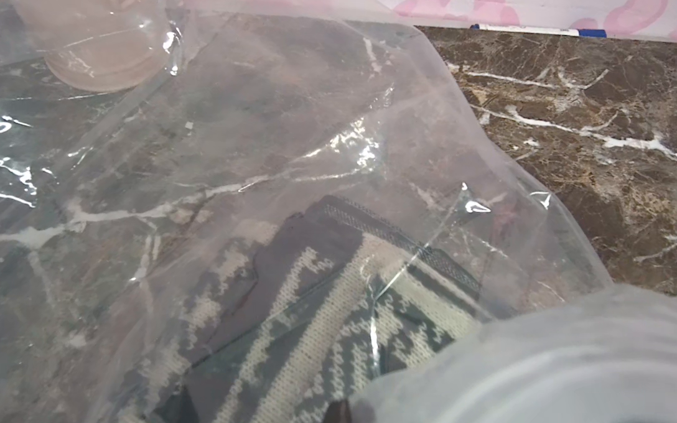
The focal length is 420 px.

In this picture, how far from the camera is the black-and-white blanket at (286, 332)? Approx. 20.1 cm.
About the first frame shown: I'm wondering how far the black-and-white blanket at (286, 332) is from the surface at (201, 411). Approx. 4.7 cm.
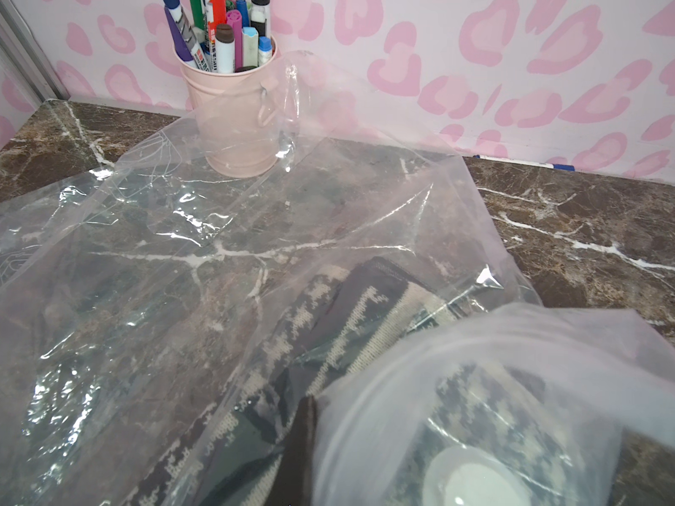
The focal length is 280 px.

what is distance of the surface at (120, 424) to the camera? Approx. 20.0 cm.
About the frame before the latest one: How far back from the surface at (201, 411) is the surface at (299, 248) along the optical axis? Approx. 3.5 cm.
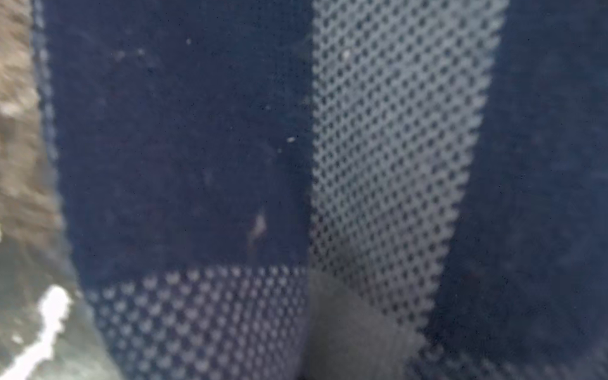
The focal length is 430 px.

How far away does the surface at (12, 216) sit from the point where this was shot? Approx. 9.4 cm.
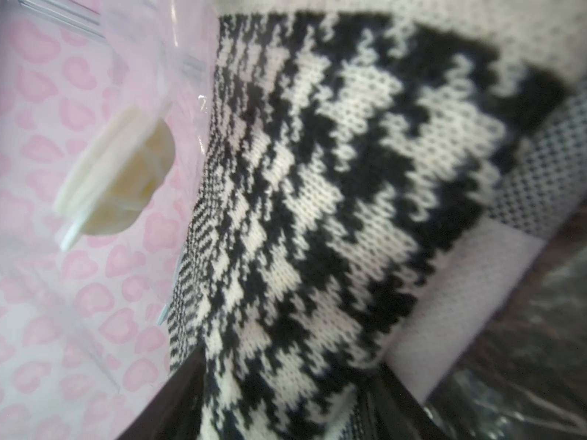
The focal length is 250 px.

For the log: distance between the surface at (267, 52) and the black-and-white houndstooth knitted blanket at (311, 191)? Approx. 6.3 cm.
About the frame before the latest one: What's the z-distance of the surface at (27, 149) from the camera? Approx. 9.4 cm.
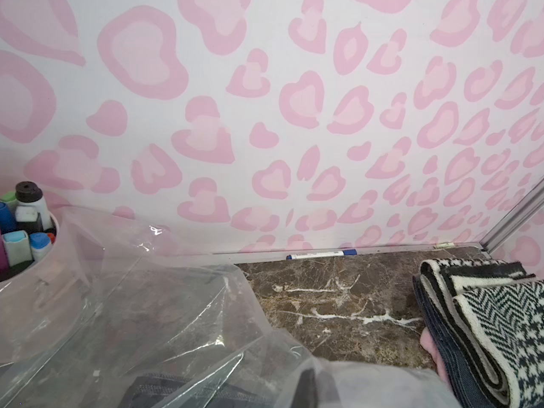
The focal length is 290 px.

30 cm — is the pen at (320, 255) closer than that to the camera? No.
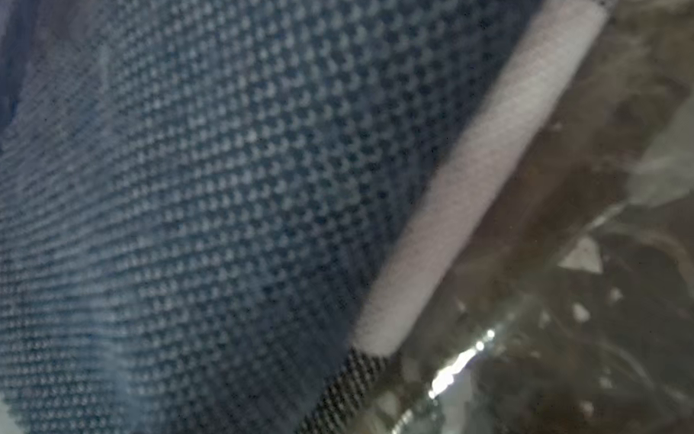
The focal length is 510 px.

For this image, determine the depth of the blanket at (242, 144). Approx. 6.4 cm.
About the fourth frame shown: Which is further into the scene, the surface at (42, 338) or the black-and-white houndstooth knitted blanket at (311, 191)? The surface at (42, 338).
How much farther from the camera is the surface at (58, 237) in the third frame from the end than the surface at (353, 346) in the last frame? 36.7 cm.
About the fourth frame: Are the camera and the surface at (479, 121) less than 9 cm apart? Yes.
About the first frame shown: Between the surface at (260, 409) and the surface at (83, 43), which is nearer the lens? The surface at (260, 409).
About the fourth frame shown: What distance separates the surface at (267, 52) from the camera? Approx. 9.9 cm.
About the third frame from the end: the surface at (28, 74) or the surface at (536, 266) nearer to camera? The surface at (536, 266).
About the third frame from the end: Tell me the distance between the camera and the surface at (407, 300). Approx. 6.5 cm.
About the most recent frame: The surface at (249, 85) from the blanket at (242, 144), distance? Approx. 0.7 cm.
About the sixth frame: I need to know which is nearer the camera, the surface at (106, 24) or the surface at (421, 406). The surface at (106, 24).
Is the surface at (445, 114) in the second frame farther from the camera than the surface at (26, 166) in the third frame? Yes.
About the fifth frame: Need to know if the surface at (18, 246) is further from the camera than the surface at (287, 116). No.
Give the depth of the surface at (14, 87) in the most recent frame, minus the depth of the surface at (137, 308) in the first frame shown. -14.6 cm.
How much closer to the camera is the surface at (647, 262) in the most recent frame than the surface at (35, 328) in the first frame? 15.1 cm.
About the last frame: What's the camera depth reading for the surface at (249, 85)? Approx. 6.3 cm.
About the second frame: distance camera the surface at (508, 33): Approx. 32.8 cm.
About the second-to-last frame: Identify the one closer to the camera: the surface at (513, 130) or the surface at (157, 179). The surface at (157, 179).
